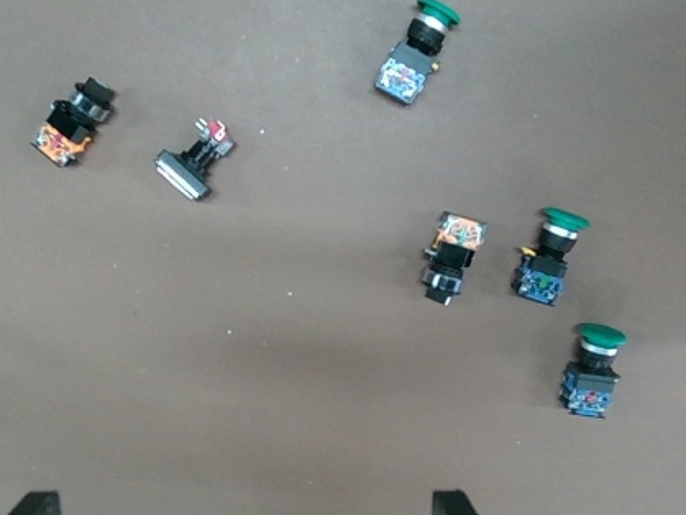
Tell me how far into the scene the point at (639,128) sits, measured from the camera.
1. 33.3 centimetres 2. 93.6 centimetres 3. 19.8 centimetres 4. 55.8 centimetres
4

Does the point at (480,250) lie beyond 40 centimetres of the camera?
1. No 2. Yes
2

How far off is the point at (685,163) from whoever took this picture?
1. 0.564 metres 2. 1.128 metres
1

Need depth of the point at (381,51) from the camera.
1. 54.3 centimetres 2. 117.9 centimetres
1

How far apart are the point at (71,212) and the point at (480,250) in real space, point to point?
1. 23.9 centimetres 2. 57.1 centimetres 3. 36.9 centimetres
3

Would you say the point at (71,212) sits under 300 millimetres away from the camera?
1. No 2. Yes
1

